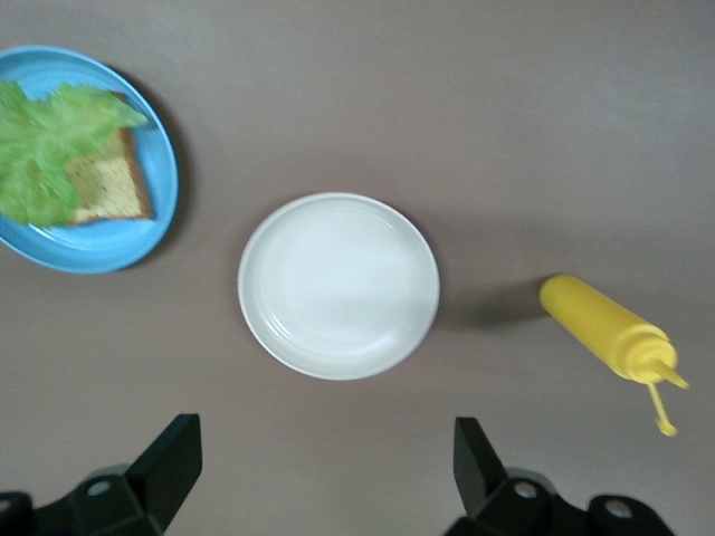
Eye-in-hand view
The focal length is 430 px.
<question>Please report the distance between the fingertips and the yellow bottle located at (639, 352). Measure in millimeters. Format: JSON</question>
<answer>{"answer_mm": 275}</answer>
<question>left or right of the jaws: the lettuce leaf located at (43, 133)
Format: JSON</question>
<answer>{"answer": "left"}</answer>
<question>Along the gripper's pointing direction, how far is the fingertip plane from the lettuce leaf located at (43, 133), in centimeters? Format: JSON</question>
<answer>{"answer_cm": 22}</answer>
